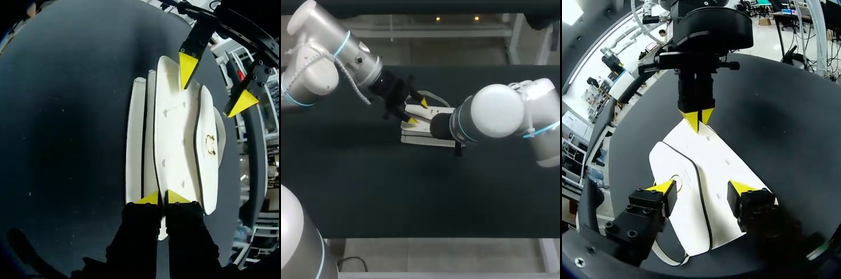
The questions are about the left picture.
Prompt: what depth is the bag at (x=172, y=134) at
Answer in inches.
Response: 4.4 in.

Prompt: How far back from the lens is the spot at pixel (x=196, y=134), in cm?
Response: 11.7 cm.

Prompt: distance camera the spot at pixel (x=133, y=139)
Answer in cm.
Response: 15.2 cm.

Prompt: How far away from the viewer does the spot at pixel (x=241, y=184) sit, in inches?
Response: 12.4 in.

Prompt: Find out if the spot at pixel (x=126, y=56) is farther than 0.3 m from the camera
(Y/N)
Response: N.

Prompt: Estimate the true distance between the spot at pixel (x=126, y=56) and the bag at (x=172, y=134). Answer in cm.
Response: 16.1 cm.

